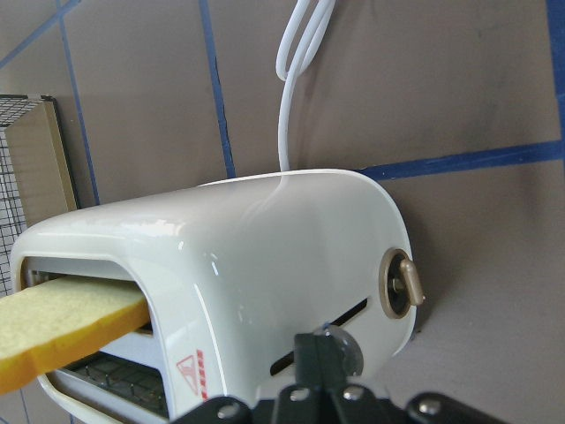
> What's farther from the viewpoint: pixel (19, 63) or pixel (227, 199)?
pixel (19, 63)
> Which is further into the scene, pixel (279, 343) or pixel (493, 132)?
pixel (493, 132)
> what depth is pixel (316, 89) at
28.9 cm
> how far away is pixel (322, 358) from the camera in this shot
13.7 cm
